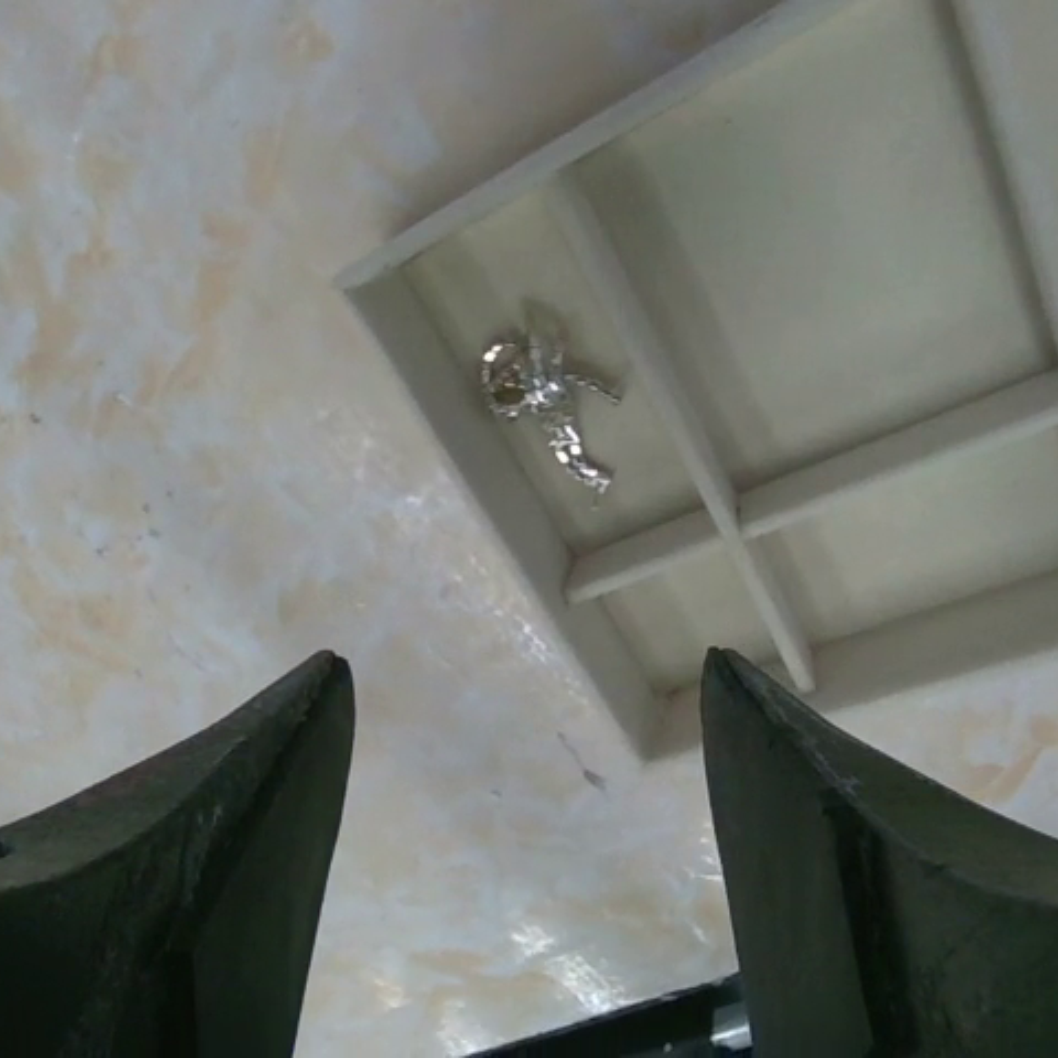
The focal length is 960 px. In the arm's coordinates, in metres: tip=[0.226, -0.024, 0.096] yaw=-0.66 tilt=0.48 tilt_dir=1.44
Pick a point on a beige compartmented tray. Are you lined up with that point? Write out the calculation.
Beige compartmented tray: pixel (931, 197)
Spot straight below the gripper: (622, 469)
Offset right in the picture ≈ 0.057 m
Offset up in the picture ≈ 0.063 m
Picture right, in the arm's axes = (cos(yaw), sin(yaw)) = (cos(-0.66), sin(-0.66)) = (0.790, -0.613)
Picture up, in the arm's axes = (-sin(yaw), cos(yaw)) = (0.613, 0.790)
Move = offset right × picture right + offset up × picture up = 0.057 × (0.790, -0.613) + 0.063 × (0.613, 0.790) = (0.084, 0.015) m
Goal = tip + move = (0.226, -0.024) + (0.084, 0.015) = (0.310, -0.009) m
Distance to move = √(0.084² + 0.015²) = 0.085 m
Lined up (within 0.02 m)? 0.085 ≥ 0.02, so no
